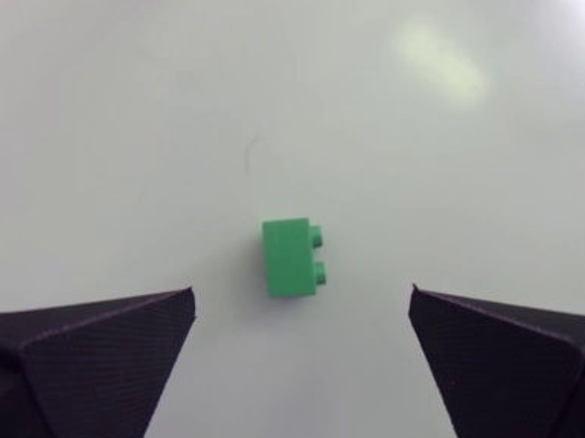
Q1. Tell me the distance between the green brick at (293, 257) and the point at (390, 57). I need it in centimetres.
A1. Just about 12.8 centimeters.

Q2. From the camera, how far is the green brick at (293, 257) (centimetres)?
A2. The depth is 13.8 centimeters.

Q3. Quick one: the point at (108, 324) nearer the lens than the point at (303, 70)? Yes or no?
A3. yes

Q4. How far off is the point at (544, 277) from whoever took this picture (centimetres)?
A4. The depth is 16.2 centimeters.

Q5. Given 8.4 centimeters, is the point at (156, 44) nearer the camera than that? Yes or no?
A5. no

